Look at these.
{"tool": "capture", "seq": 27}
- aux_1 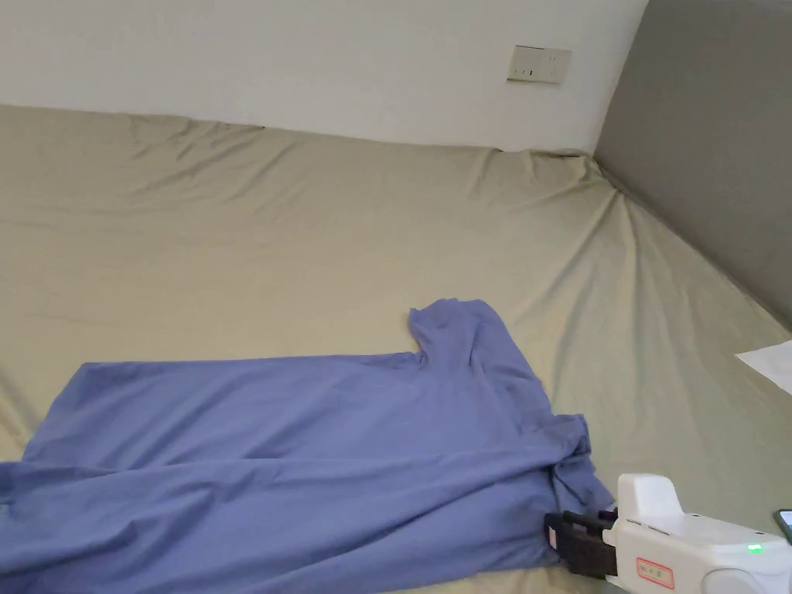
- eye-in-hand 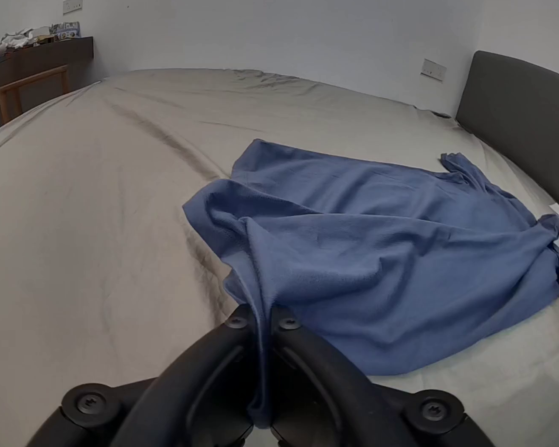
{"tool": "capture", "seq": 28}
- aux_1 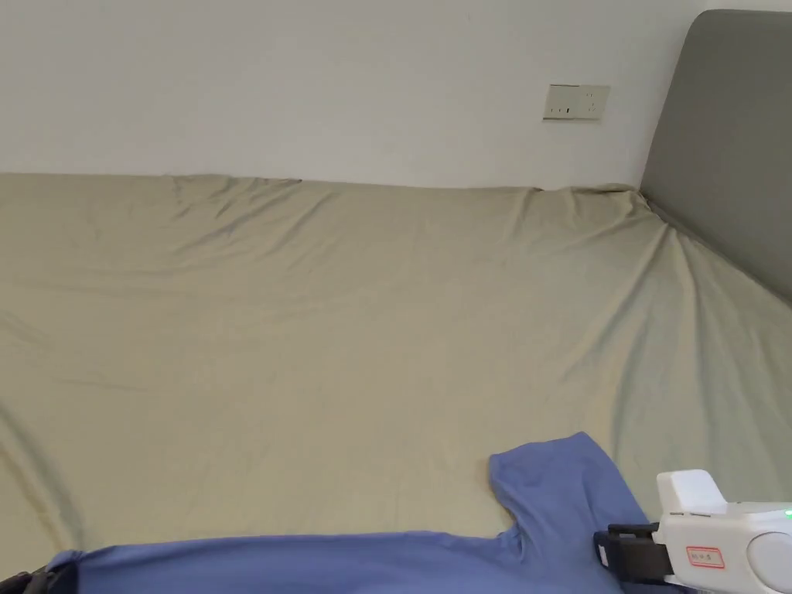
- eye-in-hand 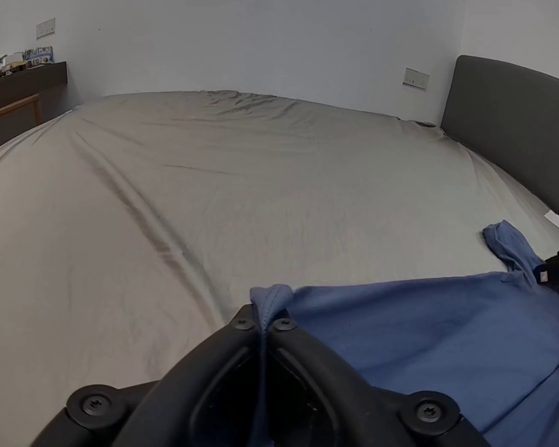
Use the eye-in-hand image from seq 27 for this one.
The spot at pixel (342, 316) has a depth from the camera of 152 mm.
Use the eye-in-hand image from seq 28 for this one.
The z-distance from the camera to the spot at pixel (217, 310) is 201 mm.
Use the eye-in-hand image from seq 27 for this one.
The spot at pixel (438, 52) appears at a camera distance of 952 mm.
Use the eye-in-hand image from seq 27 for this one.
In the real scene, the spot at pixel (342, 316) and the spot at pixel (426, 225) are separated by 151 mm, point to point.
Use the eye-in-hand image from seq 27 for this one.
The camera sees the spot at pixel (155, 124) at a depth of 404 mm.
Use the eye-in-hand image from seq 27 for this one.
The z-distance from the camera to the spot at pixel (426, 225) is 231 mm.
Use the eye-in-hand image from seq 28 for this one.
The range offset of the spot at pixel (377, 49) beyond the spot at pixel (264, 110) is 147 mm.
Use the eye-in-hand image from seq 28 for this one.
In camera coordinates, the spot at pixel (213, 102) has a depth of 857 mm.
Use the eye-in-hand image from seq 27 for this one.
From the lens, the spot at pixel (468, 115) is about 1046 mm away.
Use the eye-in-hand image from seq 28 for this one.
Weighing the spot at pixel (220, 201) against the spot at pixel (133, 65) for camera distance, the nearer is the spot at pixel (220, 201).
